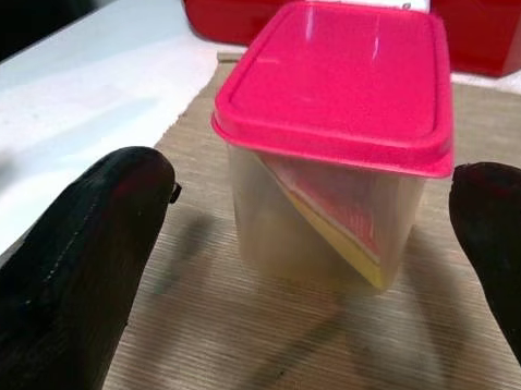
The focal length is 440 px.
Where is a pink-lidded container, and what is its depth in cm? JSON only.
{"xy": [332, 116], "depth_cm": 11.3}
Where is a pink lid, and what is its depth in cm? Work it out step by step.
Position in the image: (339, 83)
Endpoints: (235, 70), (450, 97)
Span in pixels = sqrt((450 - 235)**2 + (97 - 70)**2) = 217 px
Real span ~ 6.1 cm
Distance = focal length * real span / span in pixels = 440 * 6.1 / 217 = 12.4 cm
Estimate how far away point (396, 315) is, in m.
0.134
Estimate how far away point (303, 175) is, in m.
0.115
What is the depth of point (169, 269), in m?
0.149
